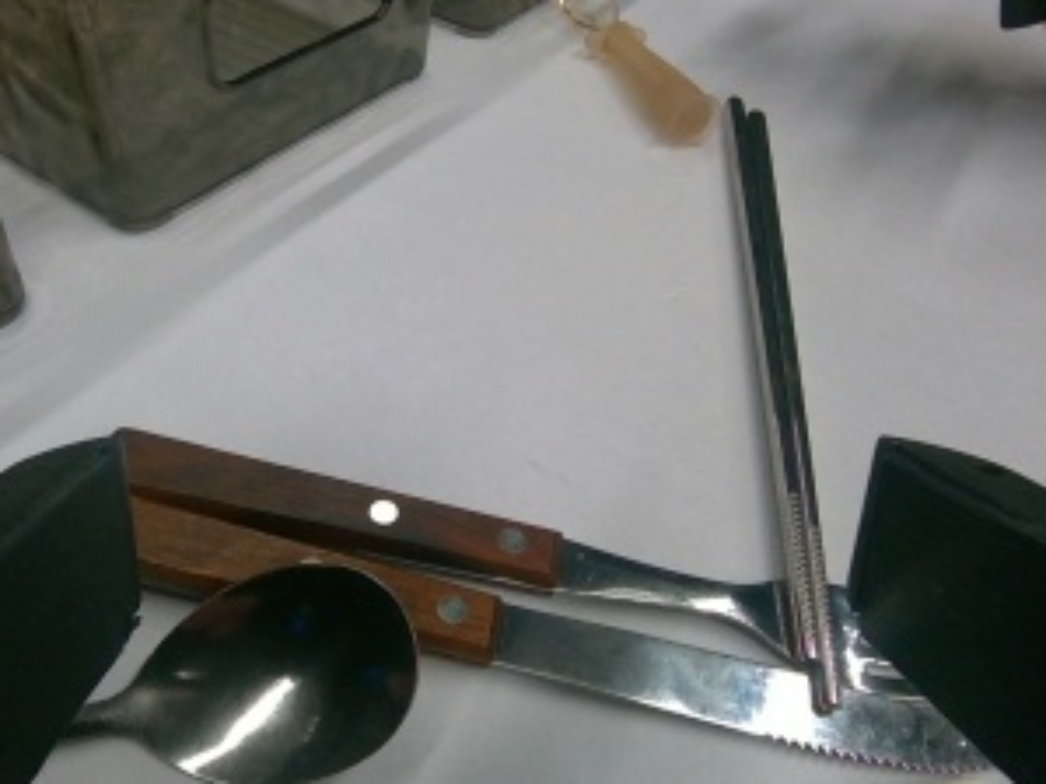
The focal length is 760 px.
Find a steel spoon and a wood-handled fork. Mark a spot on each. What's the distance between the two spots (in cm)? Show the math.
Steel spoon: pixel (278, 677), depth ≈ 13.0 cm
Wood-handled fork: pixel (348, 509), depth ≈ 15.5 cm
Gap in the image plane ≈ 2.7 cm
Depth gap = 15.5 - 13.0 = 2.5 cm
Distance = √(gap in the image plane² + depth gap²) = √(2.7² + 2.5²) = 3.7 cm
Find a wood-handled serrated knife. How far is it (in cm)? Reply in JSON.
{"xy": [732, 691], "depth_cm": 14.4}
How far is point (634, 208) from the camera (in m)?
0.255
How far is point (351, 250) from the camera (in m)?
0.225
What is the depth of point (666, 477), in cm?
18.1
